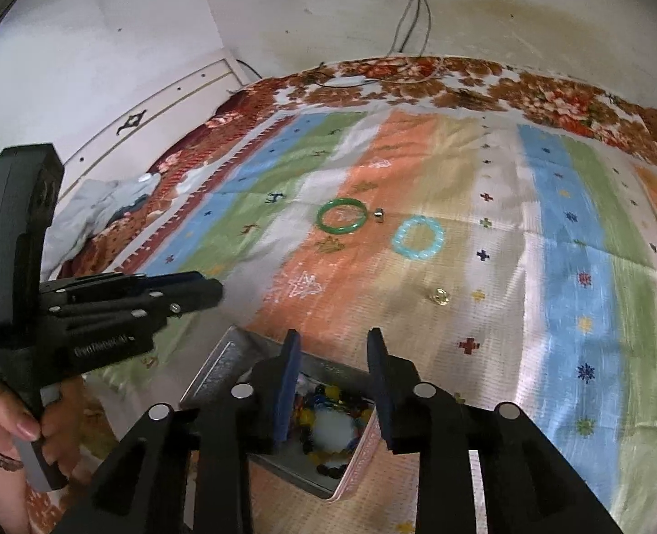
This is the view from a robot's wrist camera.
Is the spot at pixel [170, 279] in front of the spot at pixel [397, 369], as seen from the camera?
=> No
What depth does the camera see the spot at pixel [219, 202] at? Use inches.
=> 20.2 inches
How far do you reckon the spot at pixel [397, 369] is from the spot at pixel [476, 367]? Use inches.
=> 6.8 inches
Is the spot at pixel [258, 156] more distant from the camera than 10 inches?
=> Yes
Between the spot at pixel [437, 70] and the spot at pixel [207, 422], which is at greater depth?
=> The spot at pixel [437, 70]
